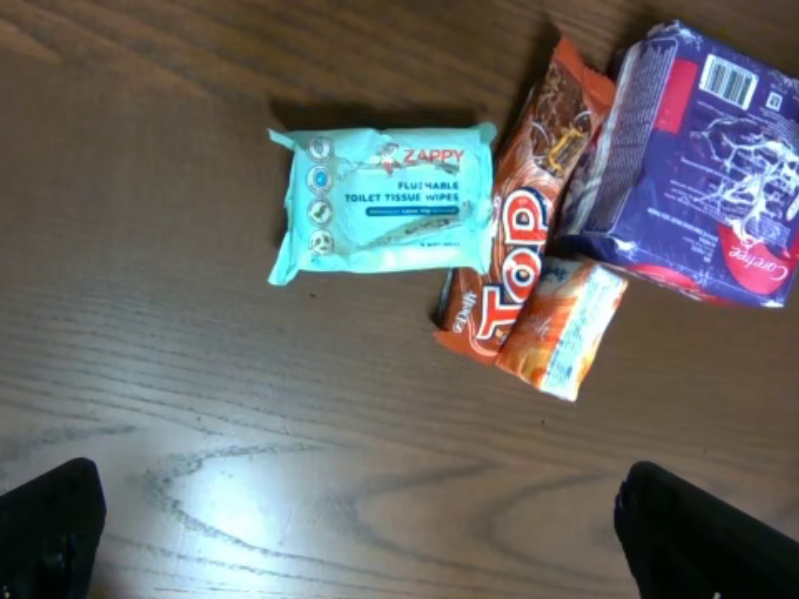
If the photo were rotated 90 degrees clockwise, which would be further right: the small orange packet at pixel (546,355) or the teal wipes pack? The teal wipes pack
To approach the small orange packet at pixel (546,355) from the side away from the teal wipes pack, do I come in from the right or left, in the camera view? Right
Which should a helper touch first if told to work through the objects from right to left in this photo, the teal wipes pack or the small orange packet at pixel (546,355)? The small orange packet
